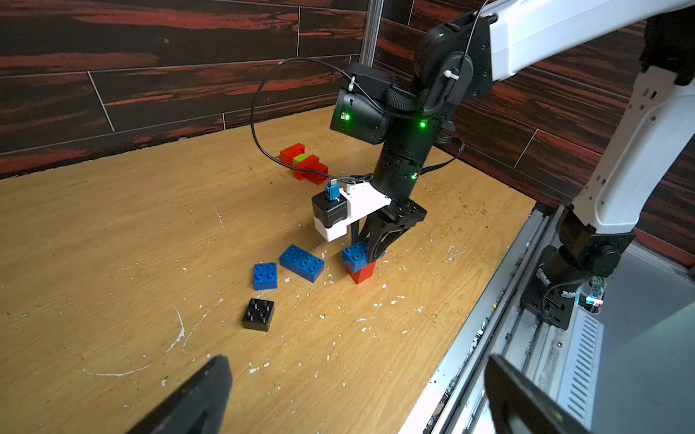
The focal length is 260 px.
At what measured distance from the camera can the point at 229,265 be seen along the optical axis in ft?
1.324

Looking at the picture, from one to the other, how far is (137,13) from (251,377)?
1.911 feet

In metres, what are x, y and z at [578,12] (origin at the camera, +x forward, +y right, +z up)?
(0.236, 0.211, 0.176)

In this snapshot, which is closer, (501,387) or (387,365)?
(501,387)

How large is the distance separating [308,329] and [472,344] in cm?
24.1

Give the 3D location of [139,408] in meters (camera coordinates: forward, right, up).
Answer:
(0.268, -0.213, -0.184)

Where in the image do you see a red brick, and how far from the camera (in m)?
[360,271], 0.399 m

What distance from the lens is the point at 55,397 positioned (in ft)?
0.866

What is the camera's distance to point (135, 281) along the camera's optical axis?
1.188ft

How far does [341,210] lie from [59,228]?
1.461 ft

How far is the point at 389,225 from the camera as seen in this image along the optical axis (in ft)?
1.101

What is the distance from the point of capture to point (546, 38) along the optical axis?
24.6cm

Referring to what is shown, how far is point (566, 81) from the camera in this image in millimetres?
579

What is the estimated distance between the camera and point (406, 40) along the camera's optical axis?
0.786m

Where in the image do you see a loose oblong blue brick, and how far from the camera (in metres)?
(302, 262), 0.405 metres

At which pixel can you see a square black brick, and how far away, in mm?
(258, 314), 338 mm

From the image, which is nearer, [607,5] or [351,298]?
[607,5]

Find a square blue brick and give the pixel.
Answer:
[265, 275]

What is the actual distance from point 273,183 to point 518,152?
0.640 meters

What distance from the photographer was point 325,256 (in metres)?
0.447

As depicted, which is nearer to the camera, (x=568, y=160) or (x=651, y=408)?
(x=651, y=408)
